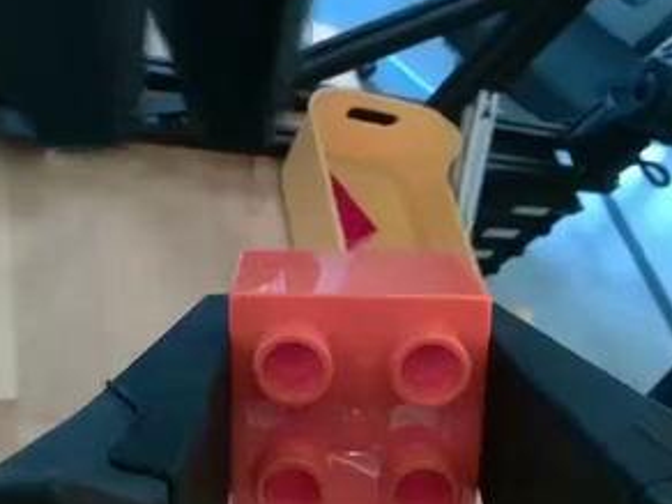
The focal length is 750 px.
(1) Please report the distance between the lens and the red block at pixel column 362, row 383. (in mm)
Solution: around 94mm
(2) Work out how far the point at column 654, row 346 is from the camera's viewpoint. (in mm)
Solution: around 2159mm
(3) Tell me how much more distant the point at column 321, row 493 is than the point at column 560, row 440. (in mm)
Solution: around 22mm
(4) From the red block at pixel column 362, row 383, how far is the point at column 72, row 65 (mm)?
Solution: around 51mm
(5) Estimate the real-world distance between the point at column 321, row 493 and the point at column 668, row 353. (in mm)
Solution: around 2288mm
(6) I want to know how far the point at column 668, row 353 is from the camera. (in mm)
Solution: around 2172mm
